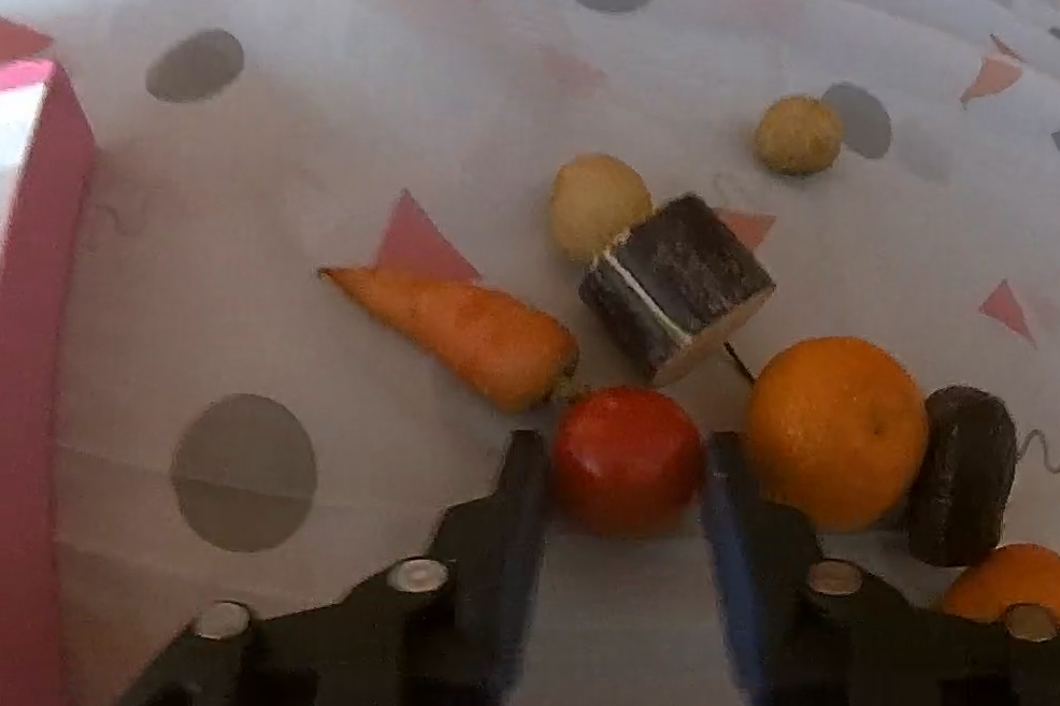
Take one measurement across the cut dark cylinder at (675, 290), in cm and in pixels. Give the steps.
Actual size ≈ 3.2 cm
Opposite edges: (614, 338), (739, 241)
Size in pixels = √((739 - 614)² + (338 - 241)²) = 158 px
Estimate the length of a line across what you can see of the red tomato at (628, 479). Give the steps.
Actual size ≈ 2.7 cm
Opposite edges: (628, 387), (628, 535)
Size in pixels = 535 - 387 = 148 px
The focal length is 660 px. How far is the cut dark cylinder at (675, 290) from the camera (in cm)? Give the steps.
Distance = focal length × actual size / size in pixels = 660 × 3.2 / 158 = 13.4 cm
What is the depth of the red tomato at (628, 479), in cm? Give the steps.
Distance = focal length × actual size / size in pixels = 660 × 2.7 / 148 = 12.0 cm
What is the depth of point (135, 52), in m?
0.149
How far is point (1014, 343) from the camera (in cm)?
18.7
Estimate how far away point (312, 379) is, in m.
0.120
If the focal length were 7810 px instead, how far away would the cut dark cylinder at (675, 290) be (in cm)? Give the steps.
Distance = focal length × actual size / size in pixels = 7810 × 3.2 / 158 = 158.2 cm
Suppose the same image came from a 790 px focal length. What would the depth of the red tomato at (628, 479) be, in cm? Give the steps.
Distance = focal length × actual size / size in pixels = 790 × 2.7 / 148 = 14.4 cm
